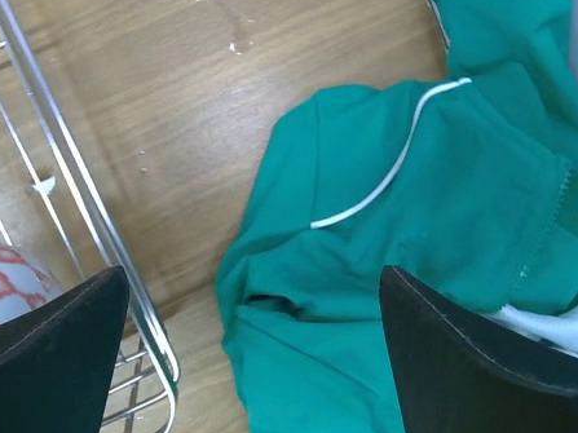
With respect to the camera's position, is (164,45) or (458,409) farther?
(164,45)

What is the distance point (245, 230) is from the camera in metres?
0.307

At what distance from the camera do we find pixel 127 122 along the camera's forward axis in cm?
31.1

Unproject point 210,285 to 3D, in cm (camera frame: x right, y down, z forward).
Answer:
(-5.1, 4.4, 32.6)

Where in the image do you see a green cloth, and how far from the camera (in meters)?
(398, 222), 0.296 meters

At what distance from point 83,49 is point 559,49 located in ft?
0.915

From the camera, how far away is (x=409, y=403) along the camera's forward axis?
0.120 m

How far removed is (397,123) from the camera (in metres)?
0.300

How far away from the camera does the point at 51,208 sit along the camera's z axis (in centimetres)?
31.0

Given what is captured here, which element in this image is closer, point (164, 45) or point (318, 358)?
point (318, 358)

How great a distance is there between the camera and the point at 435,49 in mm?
328

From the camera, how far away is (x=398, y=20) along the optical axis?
32.4 centimetres

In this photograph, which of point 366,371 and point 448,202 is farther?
point 448,202

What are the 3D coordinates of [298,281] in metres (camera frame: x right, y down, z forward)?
(0.005, 0.035, 0.274)

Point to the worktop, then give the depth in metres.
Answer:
(180, 54), 0.311 metres

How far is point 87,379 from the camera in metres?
0.116

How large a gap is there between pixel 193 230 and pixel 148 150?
0.058 m

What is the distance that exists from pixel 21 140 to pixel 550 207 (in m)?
0.310

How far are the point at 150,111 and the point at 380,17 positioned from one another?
0.157 meters
